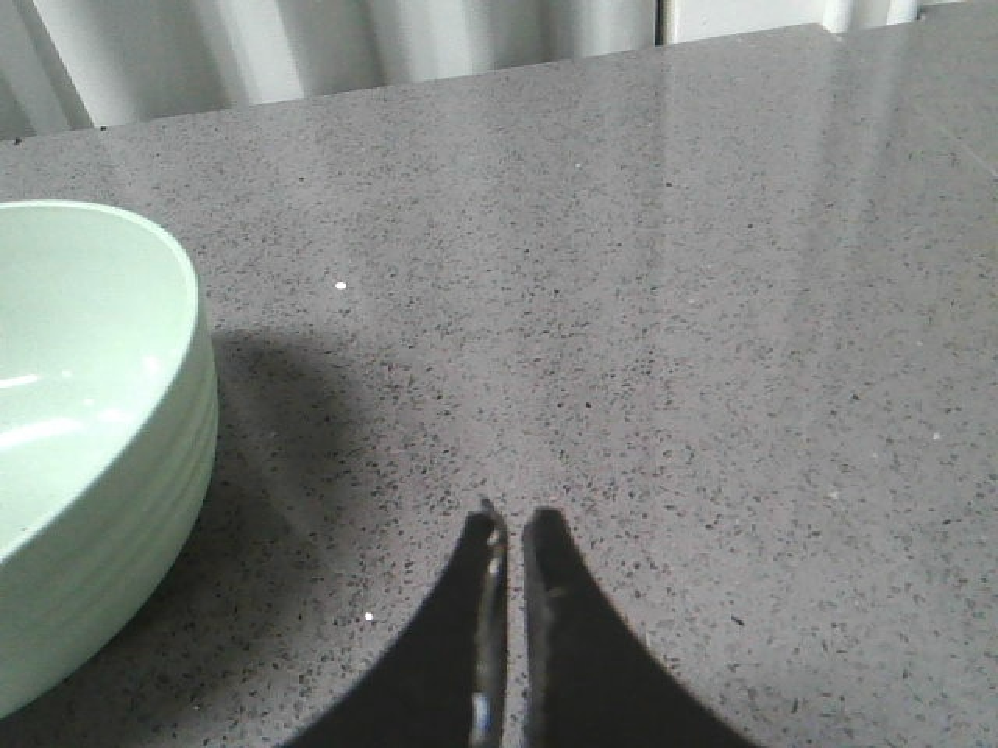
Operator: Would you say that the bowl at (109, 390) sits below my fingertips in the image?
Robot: No.
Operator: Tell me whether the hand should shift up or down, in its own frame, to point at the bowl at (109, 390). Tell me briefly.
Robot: Shift down.
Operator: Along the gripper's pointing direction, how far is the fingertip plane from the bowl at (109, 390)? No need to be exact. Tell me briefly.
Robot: Looks like 191mm.
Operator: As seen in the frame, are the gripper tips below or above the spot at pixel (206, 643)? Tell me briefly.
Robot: In the frame, the gripper tips are above the spot at pixel (206, 643).
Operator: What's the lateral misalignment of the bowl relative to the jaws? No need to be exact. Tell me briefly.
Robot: Around 158mm left.
